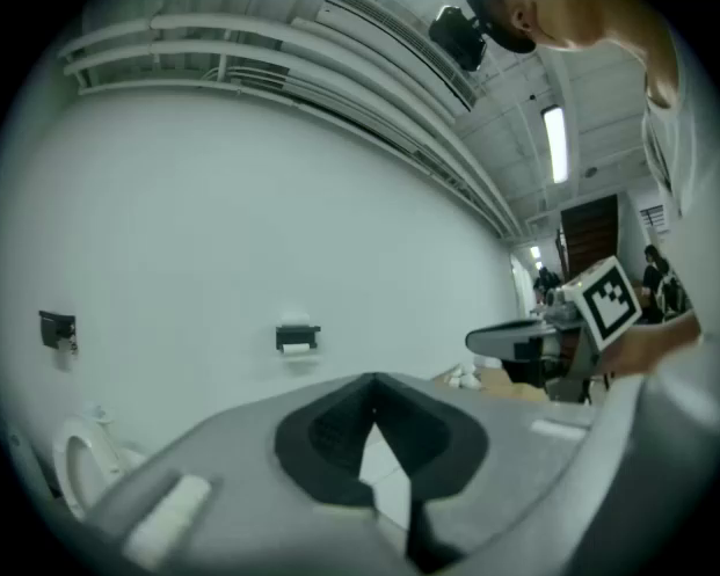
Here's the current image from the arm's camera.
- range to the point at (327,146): 39 inches
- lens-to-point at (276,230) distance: 29 inches
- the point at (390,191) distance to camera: 49 inches
